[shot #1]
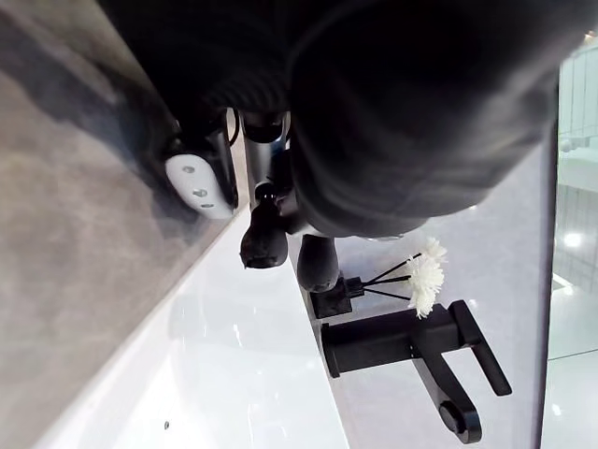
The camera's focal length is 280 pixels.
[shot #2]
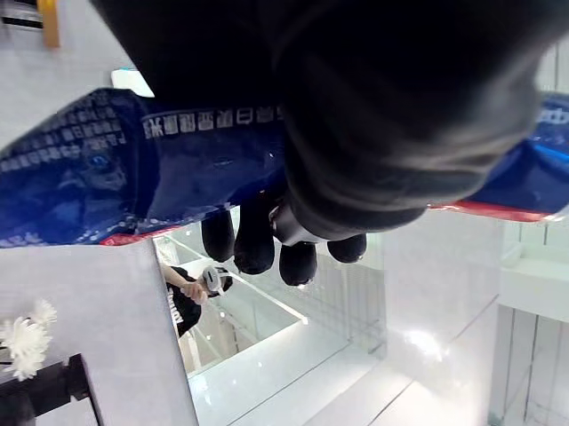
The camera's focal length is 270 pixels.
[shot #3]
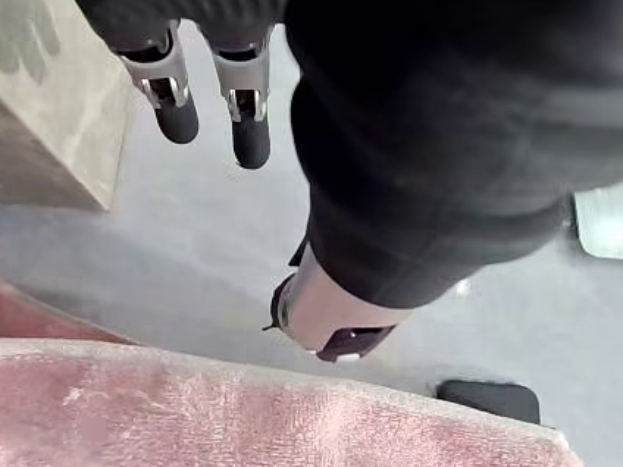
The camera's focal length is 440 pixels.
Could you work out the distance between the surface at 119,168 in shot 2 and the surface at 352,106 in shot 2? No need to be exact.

That's roughly 0.07 metres.

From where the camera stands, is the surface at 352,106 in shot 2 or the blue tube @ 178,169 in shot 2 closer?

The nearer one is the surface at 352,106 in shot 2.

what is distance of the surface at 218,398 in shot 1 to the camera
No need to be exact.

It's 0.21 metres away.

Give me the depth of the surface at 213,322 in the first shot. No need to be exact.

About 0.19 metres.

